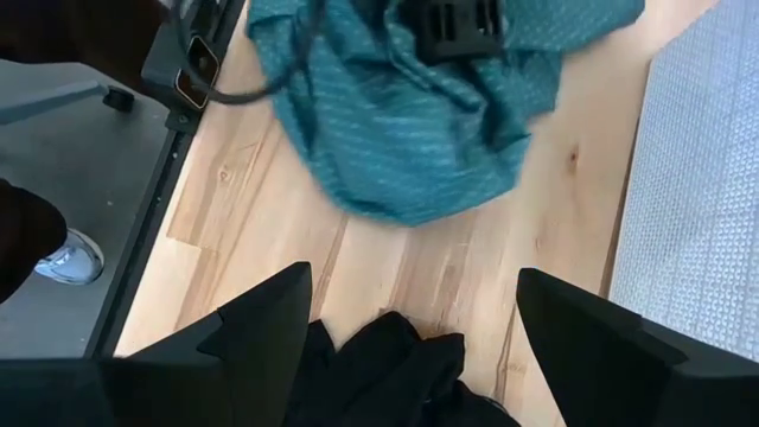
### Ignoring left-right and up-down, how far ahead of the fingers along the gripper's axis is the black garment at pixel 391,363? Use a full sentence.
The gripper's remaining advance to be level with the black garment at pixel 391,363 is 13.8 cm.

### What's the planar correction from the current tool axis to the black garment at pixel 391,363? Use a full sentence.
Before approaching the black garment at pixel 391,363, the arm must first move 0.3 cm to the left and 15.2 cm down.

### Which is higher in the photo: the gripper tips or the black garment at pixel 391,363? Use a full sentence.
The gripper tips are higher in the photo.

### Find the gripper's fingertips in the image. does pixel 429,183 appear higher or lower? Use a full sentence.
In the image, pixel 429,183 appears higher than the gripper's fingertips.

